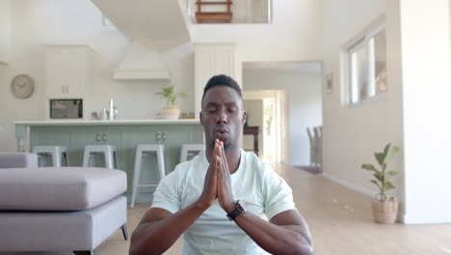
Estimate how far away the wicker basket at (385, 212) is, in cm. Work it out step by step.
Edge pixels: (389, 197), (389, 224)
Physical span ≈ 22.5 cm
Span in the image = 224 - 197 = 27 px
Focal length ≈ 350 px
Distance from the camera = focal length * physical span / span in the image = 350 * 22.5 / 27 = 291.7 cm
